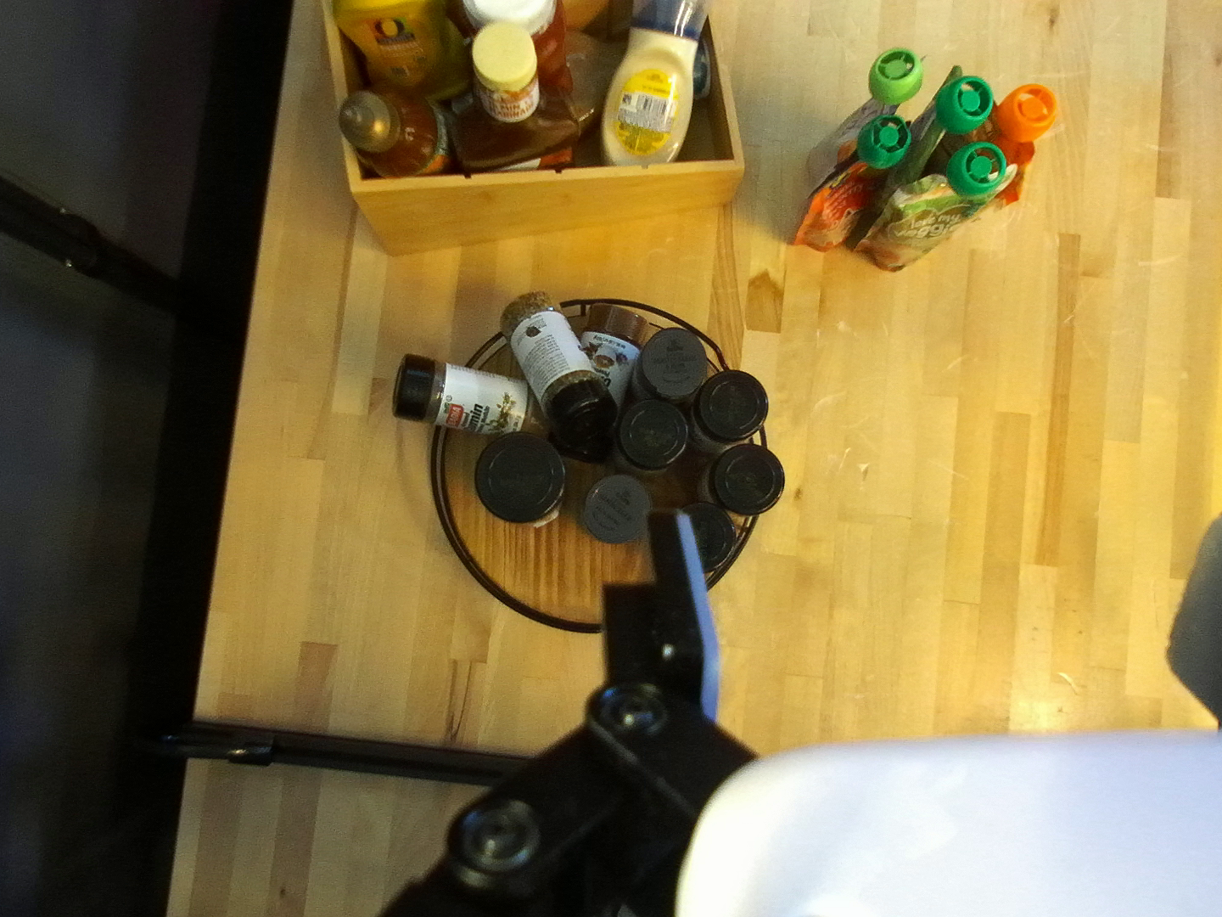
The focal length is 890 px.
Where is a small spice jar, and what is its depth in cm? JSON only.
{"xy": [741, 485], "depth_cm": 54.6}
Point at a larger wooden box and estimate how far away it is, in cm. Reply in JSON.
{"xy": [430, 211], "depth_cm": 62.3}
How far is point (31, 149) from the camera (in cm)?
67.4
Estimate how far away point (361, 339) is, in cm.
69.1
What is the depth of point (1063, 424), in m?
0.683
